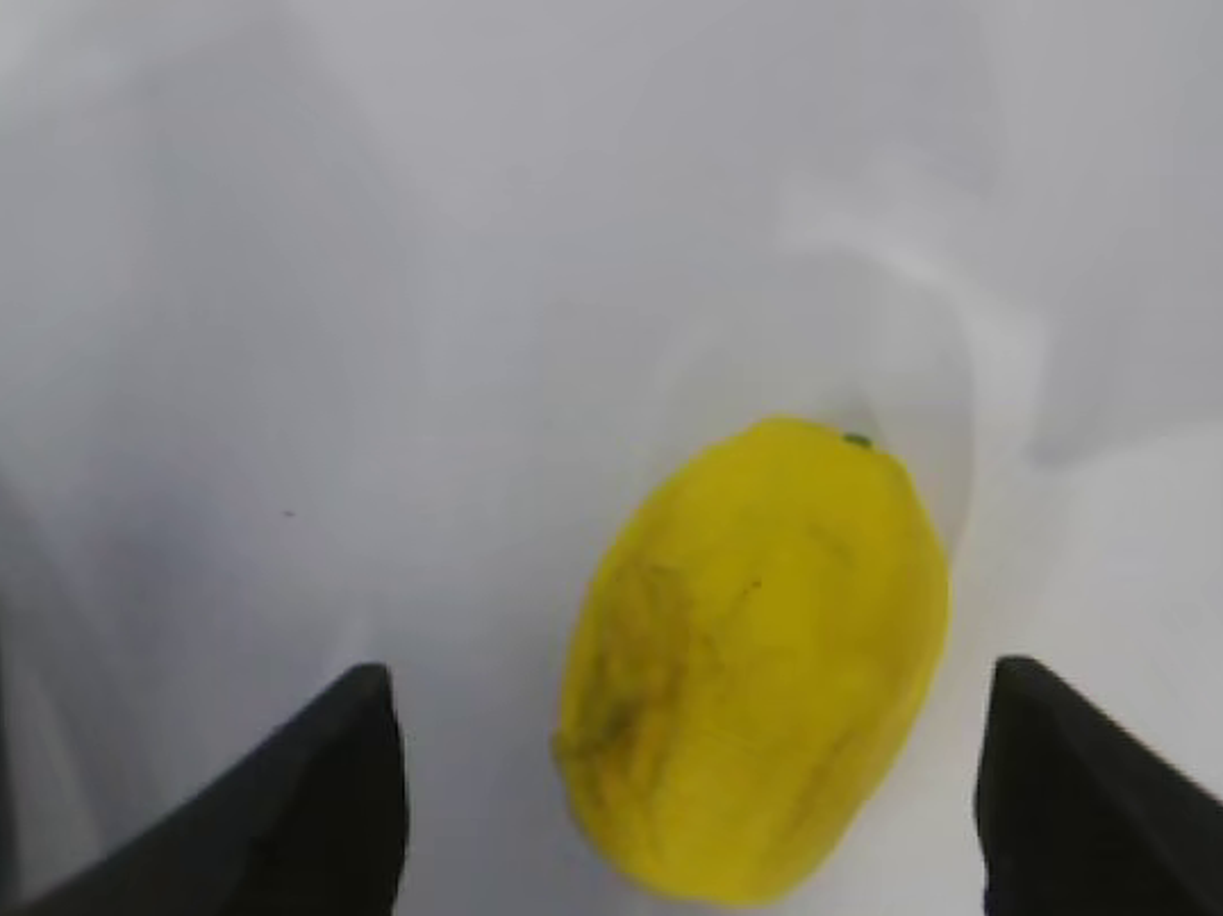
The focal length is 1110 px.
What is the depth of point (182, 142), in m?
0.205
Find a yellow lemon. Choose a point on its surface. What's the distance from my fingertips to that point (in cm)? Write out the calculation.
Where the fingertips would meet: at (683, 738), depth ≈ 12.1 cm
Yellow lemon: at (758, 642), depth ≈ 13.6 cm
Ahead = object depth − fingertip depth = 13.6 − 12.1 = 1.5 cm
Right of the fingertips ≈ 0.9 cm
Down from the fingertips ≈ -0.9 cm
Total distance = √(ahead² + right² + down²) = √(1.5² + 0.9² + (-0.9)²) = 2.0 cm
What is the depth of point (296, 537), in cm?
20.2
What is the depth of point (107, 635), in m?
0.214
